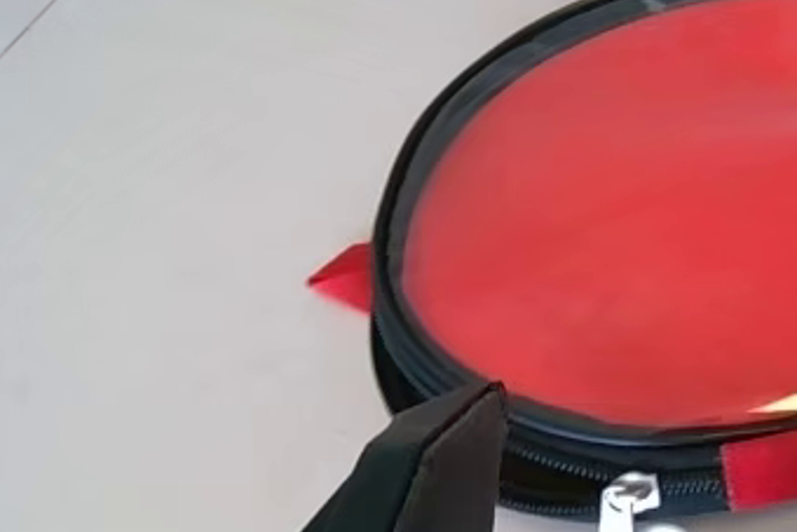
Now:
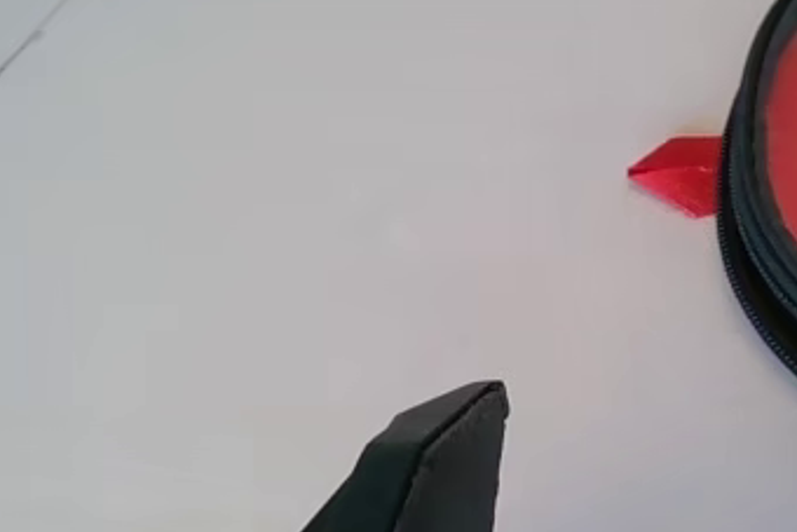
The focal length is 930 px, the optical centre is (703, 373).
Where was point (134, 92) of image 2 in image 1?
[25, 176]
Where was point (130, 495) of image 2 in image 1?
out of view
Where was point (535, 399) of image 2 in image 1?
hidden
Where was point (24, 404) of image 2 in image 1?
out of view
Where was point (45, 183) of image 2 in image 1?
out of view
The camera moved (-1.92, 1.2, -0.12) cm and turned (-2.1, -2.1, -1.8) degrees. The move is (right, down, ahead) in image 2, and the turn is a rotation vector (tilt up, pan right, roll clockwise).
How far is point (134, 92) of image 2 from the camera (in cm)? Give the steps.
In image 1: (25, 176)
Lens distortion: small
Corrected for the turn = (25, 176) rotated by (2.1, 2.1, 1.8) degrees = (77, 125)
Parallax in x = 77 - 134 = -57 px
Pixels from centre = 77 - 703 = -626 px
Depth = (focal length · move right - pixels from centre · move ahead) / parallax = (930 · (-1.92) - (-626) · (-0.12)) / (-57) = (-1785.6 - 75.12) / (-57) = -1860.72 / (-57) = 32.6 cm
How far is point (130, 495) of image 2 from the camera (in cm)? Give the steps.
In image 1: out of view, so can't triangulate
Estimated depth ≈ 24.2 cm
